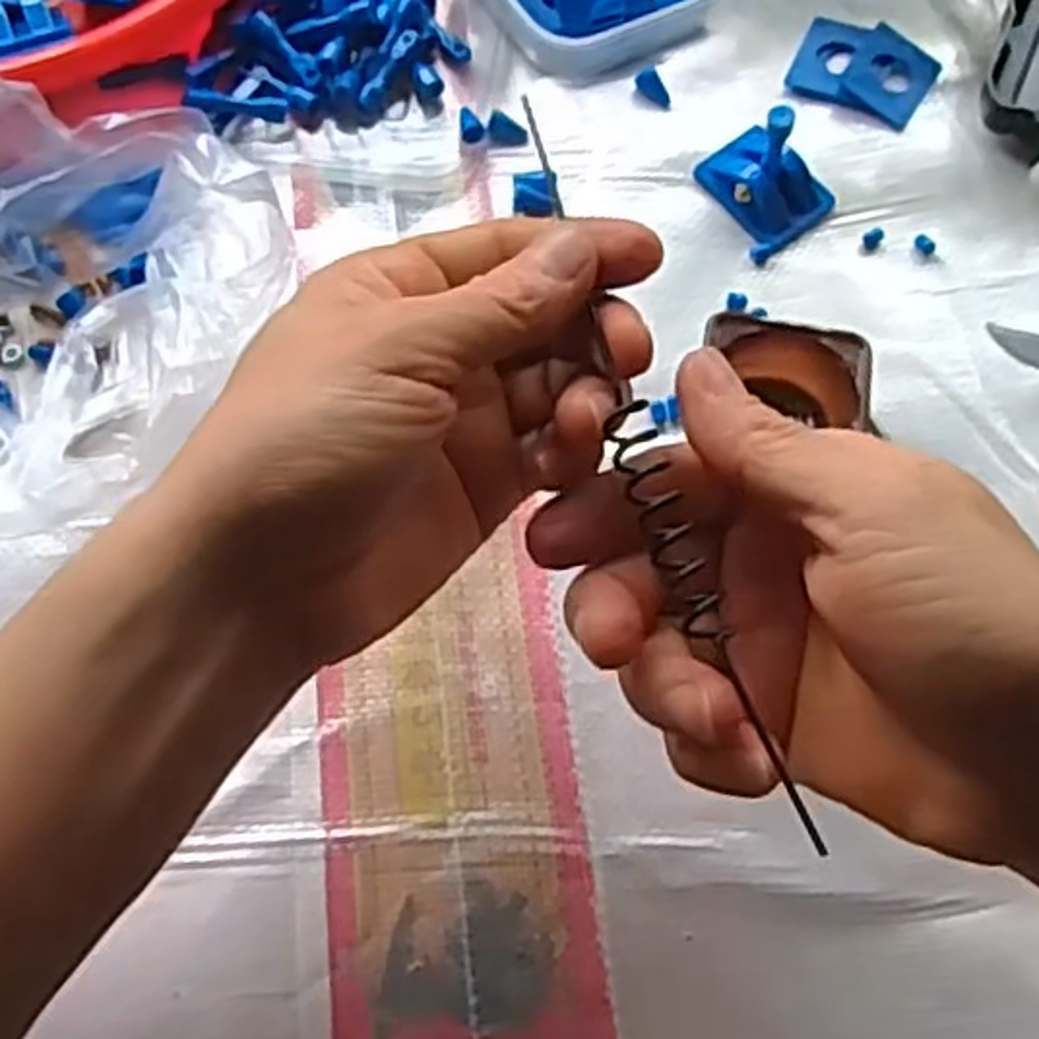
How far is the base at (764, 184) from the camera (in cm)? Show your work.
Edge pixels: (740, 133), (811, 231)
Actual size ≈ 4.3 cm
Apparent size = √((811 - 740)² + (231 - 133)²) = 121 px
Focal length ≈ 1190 px
Depth = focal length × actual size / apparent size = 1190 × 4.3 / 121 = 42.3 cm
